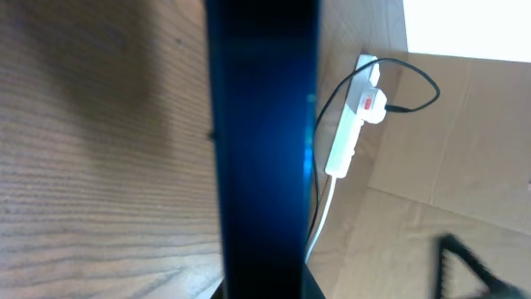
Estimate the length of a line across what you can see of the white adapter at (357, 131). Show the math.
True size: about 19.4 cm
Endpoints: (344, 176), (378, 66)
Size in pixels = sqrt((378 - 344)^2 + (176 - 66)^2) = 115 px
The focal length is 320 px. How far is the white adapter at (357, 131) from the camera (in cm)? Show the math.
Distance from the camera = focal length * true size / size in pixels = 320 * 19.4 / 115 = 54.0 cm
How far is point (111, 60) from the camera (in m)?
0.159
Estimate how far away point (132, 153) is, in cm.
18.6
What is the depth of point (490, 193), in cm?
79.1
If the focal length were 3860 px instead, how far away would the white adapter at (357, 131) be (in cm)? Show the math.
Distance from the camera = focal length * true size / size in pixels = 3860 * 19.4 / 115 = 651.2 cm
